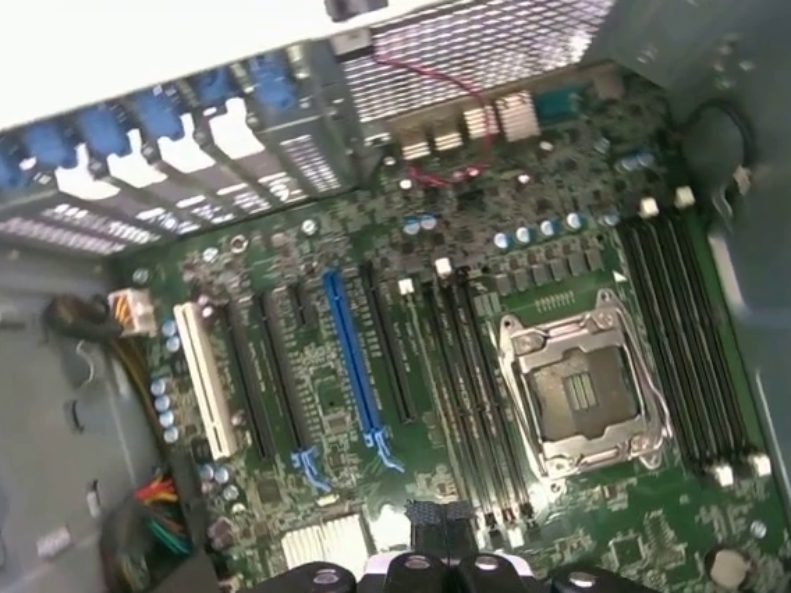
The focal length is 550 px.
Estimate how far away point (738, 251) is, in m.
0.29
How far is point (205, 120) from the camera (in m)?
0.20
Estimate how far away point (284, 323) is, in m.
0.31
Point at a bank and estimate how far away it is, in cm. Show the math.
Location: (694, 338)
Opposite edges: (654, 219), (721, 460)
Size in the image = sqrt((721 - 654)**2 + (460 - 219)**2) = 250 px
Physical size ~ 13.9 cm
Distance = focal length * physical size / size in the image = 550 * 13.9 / 250 = 30.6 cm
